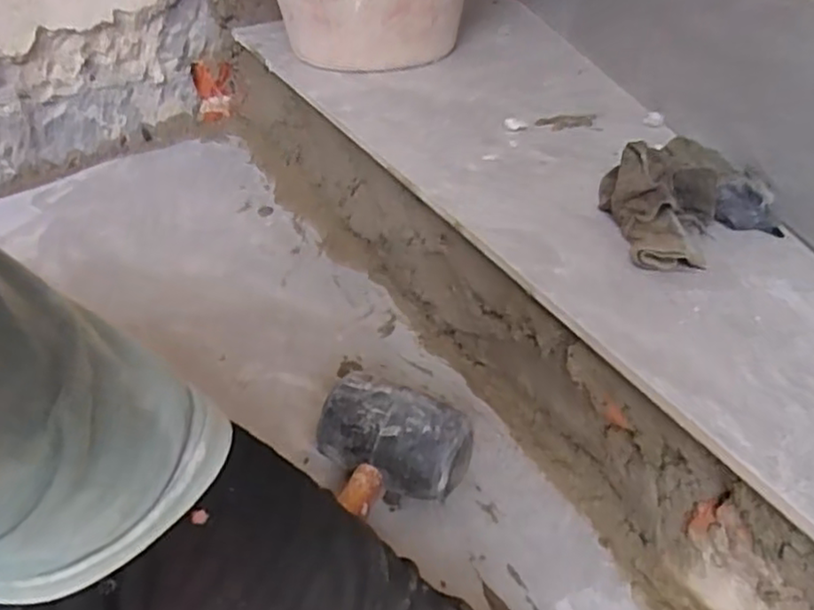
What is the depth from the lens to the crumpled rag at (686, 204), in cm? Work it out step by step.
Opposite edges: (599, 200), (773, 200)
True span across the view ≈ 12.1 cm
Span in pixels = 773 - 599 = 174 px
Focal length ≈ 700 px
Distance from the camera = focal length * true span / span in pixels = 700 * 12.1 / 174 = 48.7 cm
